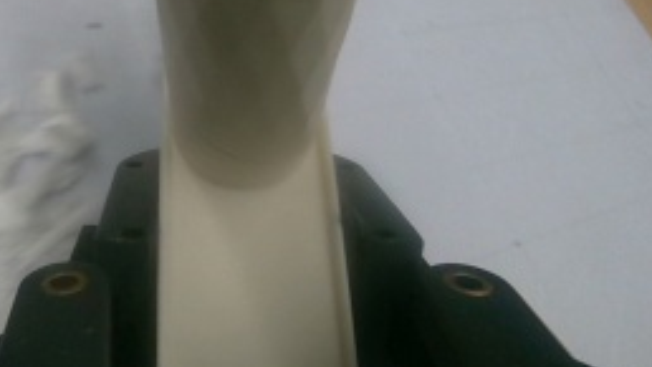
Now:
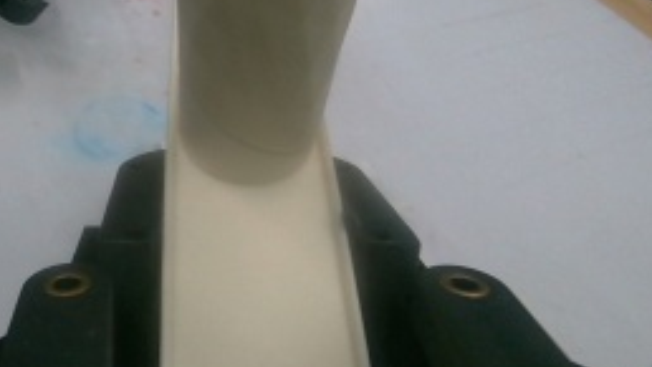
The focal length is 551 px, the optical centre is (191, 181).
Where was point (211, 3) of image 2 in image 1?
moved
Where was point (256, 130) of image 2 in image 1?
moved
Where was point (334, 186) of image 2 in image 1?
moved
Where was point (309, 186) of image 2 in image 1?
moved
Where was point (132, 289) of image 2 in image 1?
on the gripper
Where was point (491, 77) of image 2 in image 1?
[417, 79]
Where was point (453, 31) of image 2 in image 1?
out of view
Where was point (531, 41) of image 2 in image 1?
[495, 25]
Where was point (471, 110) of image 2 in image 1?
[367, 137]
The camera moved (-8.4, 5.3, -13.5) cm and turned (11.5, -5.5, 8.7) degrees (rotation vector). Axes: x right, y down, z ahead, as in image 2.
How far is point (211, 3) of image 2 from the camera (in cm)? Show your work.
In image 1: it moved, so can't triangulate
Depth: about 7.3 cm
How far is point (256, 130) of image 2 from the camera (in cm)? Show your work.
In image 1: it moved, so can't triangulate
Depth: about 8.8 cm
